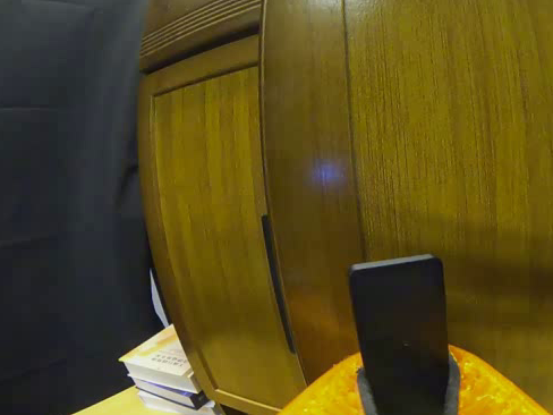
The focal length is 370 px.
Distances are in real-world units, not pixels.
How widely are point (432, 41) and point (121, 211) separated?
3.844ft

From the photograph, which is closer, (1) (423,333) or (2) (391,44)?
(1) (423,333)

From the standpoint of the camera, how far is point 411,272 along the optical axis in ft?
0.358

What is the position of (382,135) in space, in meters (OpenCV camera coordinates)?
(0.048, -0.038, 0.160)

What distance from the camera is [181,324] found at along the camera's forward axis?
0.471 meters

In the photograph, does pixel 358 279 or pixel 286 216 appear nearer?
pixel 358 279

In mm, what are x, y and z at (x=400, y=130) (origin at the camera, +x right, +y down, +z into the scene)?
(56, -41, 159)

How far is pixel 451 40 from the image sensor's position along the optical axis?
14.4 centimetres

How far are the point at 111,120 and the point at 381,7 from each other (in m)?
1.168

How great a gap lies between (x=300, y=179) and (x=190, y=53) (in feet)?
1.031

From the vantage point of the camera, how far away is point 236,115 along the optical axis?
0.353 meters

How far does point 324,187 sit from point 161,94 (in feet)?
1.133

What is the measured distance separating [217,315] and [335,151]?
0.332m

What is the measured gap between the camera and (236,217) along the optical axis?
370 millimetres

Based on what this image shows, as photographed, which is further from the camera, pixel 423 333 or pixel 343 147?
pixel 343 147

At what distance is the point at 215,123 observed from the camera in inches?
14.60

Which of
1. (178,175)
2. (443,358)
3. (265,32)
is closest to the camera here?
(443,358)

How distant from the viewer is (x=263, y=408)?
1.415ft

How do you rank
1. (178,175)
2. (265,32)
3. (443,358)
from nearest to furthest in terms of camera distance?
1. (443,358)
2. (265,32)
3. (178,175)

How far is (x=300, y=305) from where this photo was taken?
0.538 ft

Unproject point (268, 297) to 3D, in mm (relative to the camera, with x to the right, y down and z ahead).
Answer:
(-13, 102, 366)

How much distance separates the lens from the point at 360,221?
0.536ft

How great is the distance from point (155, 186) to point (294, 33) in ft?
1.095
